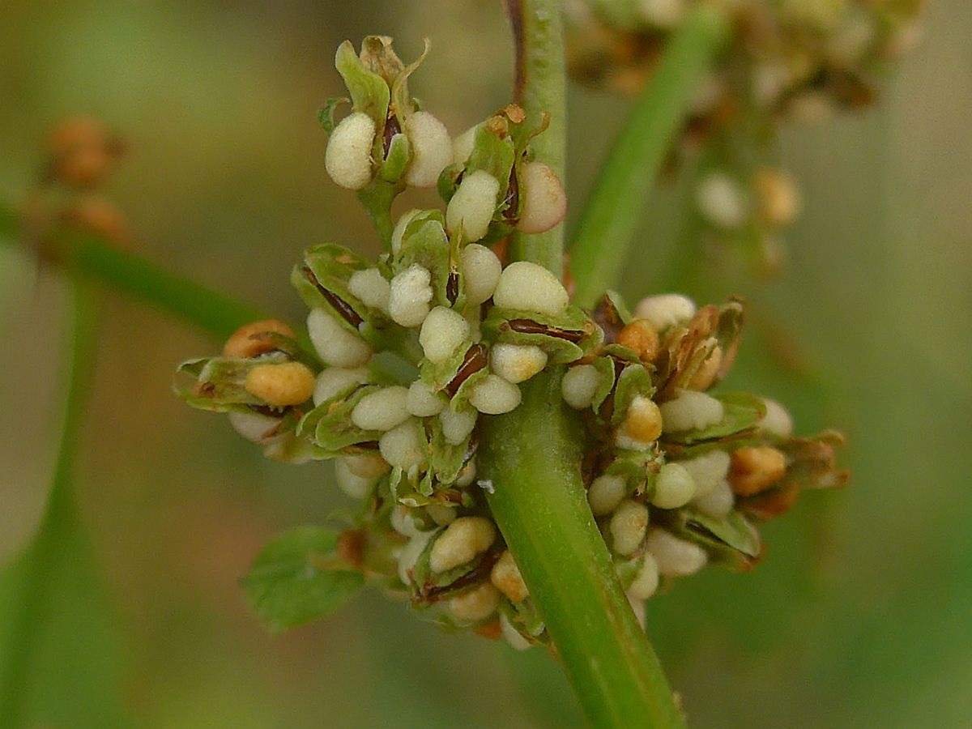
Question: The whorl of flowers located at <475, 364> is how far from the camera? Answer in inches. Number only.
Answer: 1.4

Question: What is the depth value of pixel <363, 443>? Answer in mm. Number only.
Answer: 36

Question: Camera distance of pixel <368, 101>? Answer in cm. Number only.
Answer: 3.6

